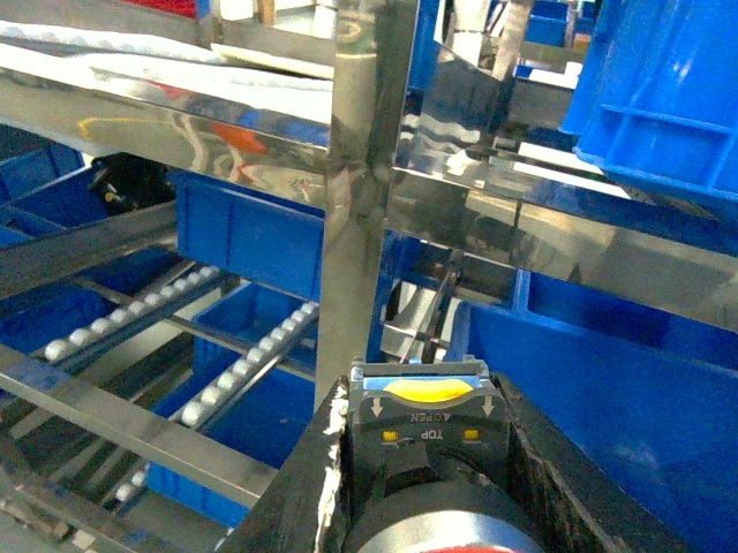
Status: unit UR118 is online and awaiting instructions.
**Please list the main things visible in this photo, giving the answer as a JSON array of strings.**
["metal rack", "blue plastic bins", "roller tracks with white wheels", "black gripper device with yellow markings"]

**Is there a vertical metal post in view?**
Yes, there is.

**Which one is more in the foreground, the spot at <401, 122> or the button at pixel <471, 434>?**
Closer: the button at pixel <471, 434>

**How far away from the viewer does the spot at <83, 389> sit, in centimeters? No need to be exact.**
I'd say 58 cm.

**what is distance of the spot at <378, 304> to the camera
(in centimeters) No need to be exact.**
30 cm, roughly.

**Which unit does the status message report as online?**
The status message reports that unit UR118 is online.

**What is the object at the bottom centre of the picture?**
It is a black device with yellow markings and printed text, apparently part of the gripper.

